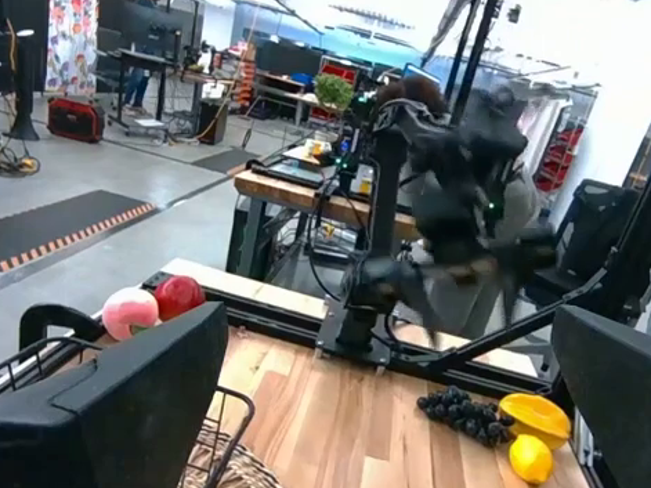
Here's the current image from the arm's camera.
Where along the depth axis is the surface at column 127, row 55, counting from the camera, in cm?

514.0 cm

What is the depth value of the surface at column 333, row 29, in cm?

503.6 cm

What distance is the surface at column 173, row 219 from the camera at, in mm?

3511 mm

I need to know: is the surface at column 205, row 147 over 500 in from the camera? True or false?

false

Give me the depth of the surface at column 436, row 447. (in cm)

60.5 cm

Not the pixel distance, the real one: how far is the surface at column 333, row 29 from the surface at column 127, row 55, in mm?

2312 mm

